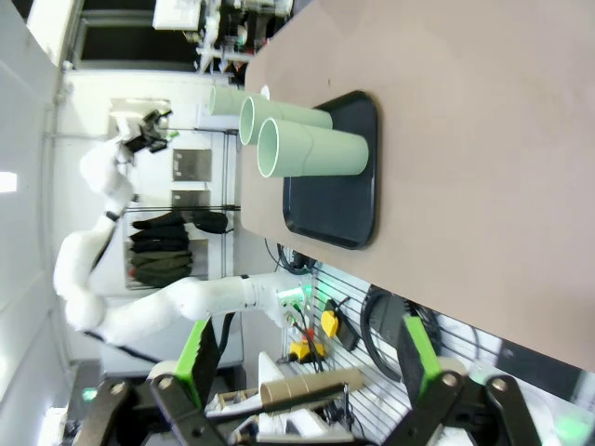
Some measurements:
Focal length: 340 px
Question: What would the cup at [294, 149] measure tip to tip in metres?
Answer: roughly 0.172 meters

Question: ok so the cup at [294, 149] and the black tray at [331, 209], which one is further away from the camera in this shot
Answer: the black tray

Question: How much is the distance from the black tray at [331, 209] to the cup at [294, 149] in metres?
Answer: roughly 0.201 meters

